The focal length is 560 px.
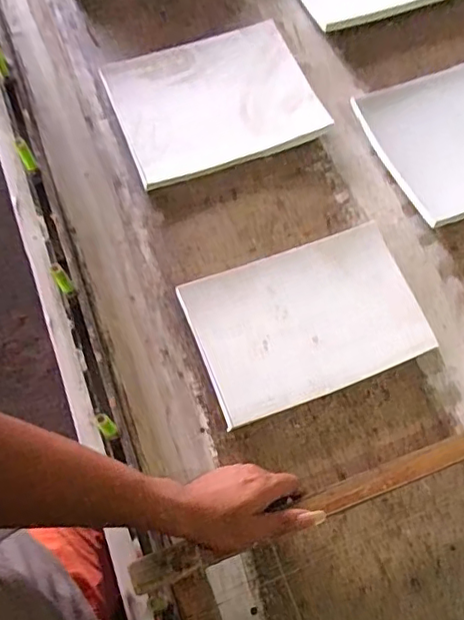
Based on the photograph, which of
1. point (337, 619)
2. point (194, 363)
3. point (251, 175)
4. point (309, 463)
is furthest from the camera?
point (251, 175)

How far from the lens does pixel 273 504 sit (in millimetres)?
543

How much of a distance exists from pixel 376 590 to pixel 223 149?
599 mm

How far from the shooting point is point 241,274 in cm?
71.6

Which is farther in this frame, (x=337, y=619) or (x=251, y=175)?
(x=251, y=175)

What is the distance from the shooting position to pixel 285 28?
0.927 metres

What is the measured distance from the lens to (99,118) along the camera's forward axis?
869 millimetres

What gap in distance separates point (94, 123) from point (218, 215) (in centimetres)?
23.2

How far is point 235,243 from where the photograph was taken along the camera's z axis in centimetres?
77.1

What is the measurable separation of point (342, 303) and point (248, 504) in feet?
0.941

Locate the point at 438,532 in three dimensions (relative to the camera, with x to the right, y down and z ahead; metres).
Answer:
(0.230, 0.247, 0.567)

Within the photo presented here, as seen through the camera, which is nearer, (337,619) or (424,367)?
(337,619)

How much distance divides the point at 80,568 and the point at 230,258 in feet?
1.398

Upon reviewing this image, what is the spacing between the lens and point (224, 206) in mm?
789

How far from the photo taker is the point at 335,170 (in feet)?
2.635

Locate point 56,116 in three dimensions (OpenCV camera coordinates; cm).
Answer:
(-23.9, -26.1, 88.4)

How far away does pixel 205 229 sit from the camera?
2.550 feet

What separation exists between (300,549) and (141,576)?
0.563 ft

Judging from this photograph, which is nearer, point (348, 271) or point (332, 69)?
point (348, 271)

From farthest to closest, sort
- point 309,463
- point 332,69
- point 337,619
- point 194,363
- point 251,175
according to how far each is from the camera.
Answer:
point 332,69 > point 251,175 > point 194,363 > point 309,463 > point 337,619

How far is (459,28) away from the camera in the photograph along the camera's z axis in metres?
0.914

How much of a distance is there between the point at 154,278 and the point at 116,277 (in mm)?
50

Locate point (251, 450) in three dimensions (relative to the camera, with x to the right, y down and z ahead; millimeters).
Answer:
(24, 165, 633)
